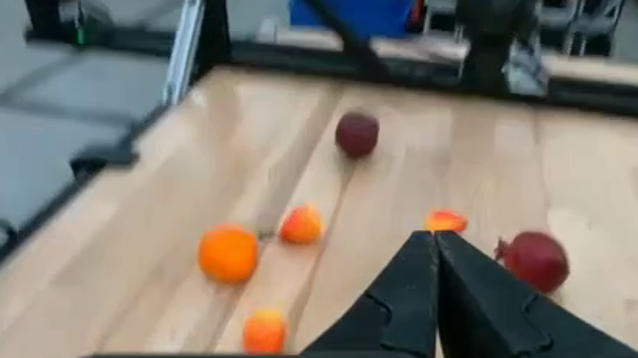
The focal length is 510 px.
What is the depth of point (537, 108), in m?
0.641
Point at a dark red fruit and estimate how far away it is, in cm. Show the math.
Position in the image: (534, 260)
Edge pixels: (514, 239), (562, 281)
Size in the image = sqrt((562 - 514)**2 + (281 - 239)**2) = 64 px
Actual size ~ 4.5 cm
Distance from the camera = focal length * actual size / size in the image = 510 * 4.5 / 64 = 35.9 cm
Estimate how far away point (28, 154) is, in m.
1.891
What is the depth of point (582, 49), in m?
2.159
